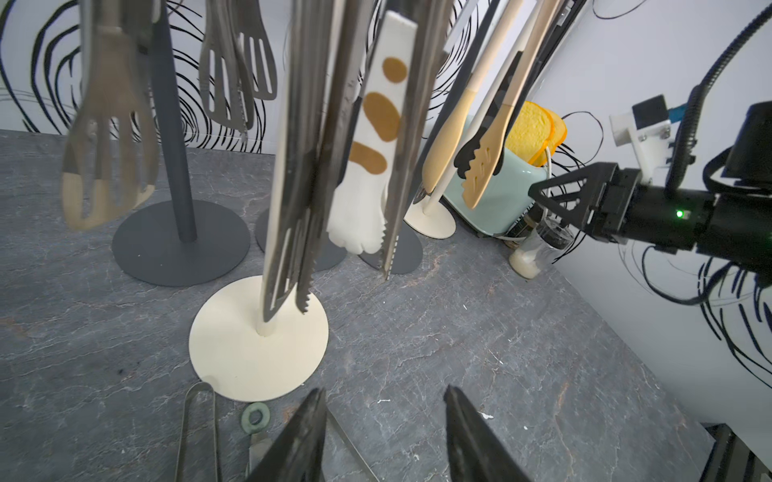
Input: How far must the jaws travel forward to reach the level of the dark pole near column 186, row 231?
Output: 9.3 inches
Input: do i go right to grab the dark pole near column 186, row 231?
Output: no
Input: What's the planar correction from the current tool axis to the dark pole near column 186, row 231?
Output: left: 9.4 inches, down: 1.9 inches
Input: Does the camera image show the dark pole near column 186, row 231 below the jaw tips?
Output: no
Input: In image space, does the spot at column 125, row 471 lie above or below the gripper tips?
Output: below
